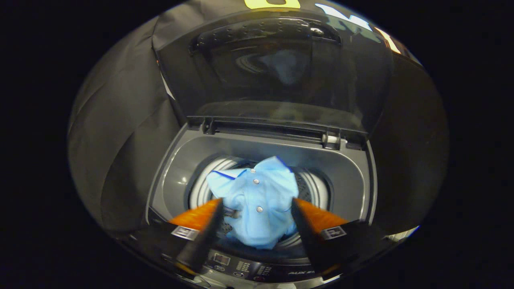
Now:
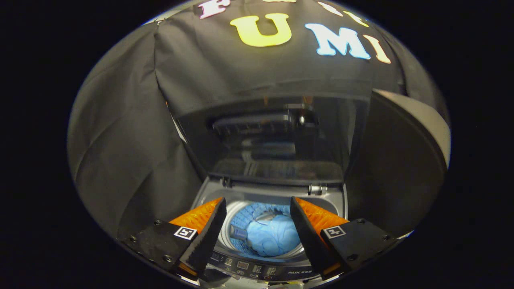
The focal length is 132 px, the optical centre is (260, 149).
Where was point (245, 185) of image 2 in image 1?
[233, 131]
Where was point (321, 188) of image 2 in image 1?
[339, 140]
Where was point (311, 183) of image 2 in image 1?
[325, 128]
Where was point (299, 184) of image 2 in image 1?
[309, 128]
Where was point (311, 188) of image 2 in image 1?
[325, 137]
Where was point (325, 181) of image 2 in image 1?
[345, 129]
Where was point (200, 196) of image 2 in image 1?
[173, 146]
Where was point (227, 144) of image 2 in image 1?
[214, 66]
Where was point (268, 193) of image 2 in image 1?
[265, 141]
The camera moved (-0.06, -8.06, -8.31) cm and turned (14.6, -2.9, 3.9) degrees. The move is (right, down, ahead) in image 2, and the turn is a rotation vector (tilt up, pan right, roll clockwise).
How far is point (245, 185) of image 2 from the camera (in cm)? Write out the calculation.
In image 1: (233, 131)
Lens distortion: too large to triangulate
Estimated depth ≈ 33.1 cm
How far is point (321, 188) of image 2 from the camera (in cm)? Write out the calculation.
In image 1: (339, 140)
Lens distortion: too large to triangulate
Estimated depth ≈ 26.3 cm
